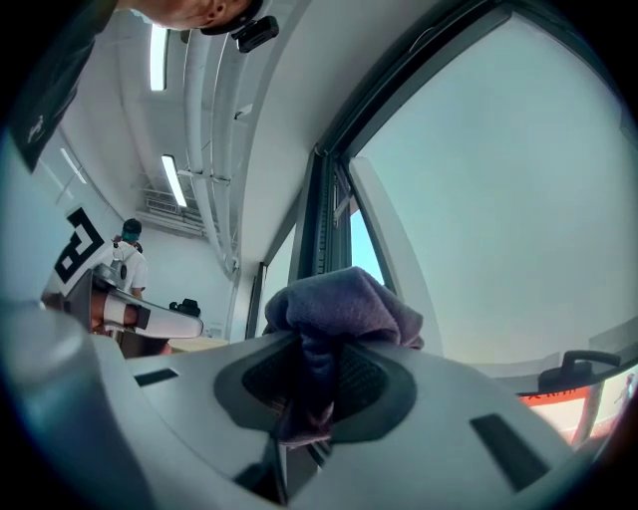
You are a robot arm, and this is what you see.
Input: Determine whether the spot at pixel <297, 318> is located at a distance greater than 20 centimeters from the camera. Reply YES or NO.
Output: NO.
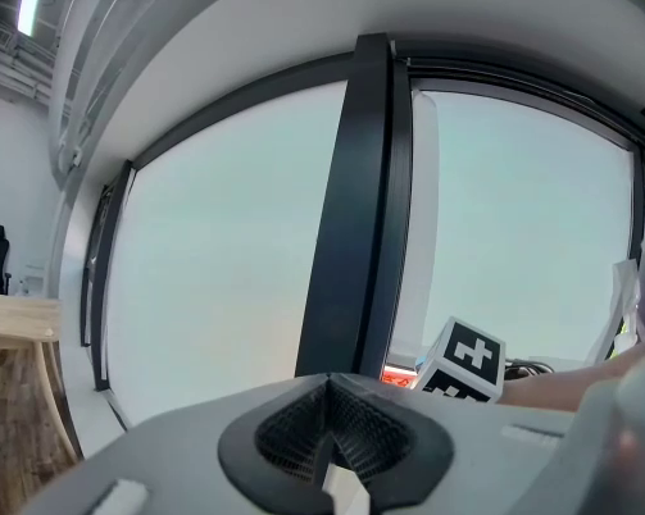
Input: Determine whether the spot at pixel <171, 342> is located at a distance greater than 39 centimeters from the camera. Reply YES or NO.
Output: YES.
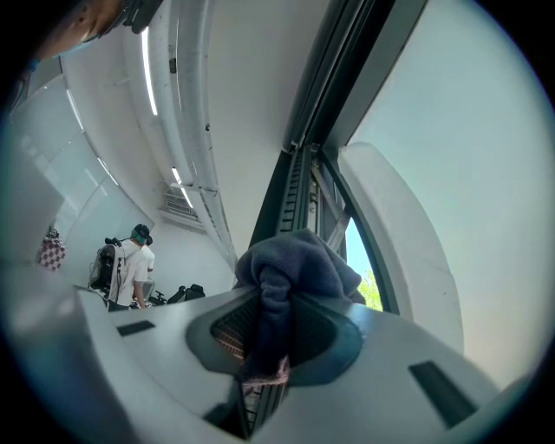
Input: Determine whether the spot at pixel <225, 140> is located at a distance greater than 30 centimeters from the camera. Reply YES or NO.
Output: YES.
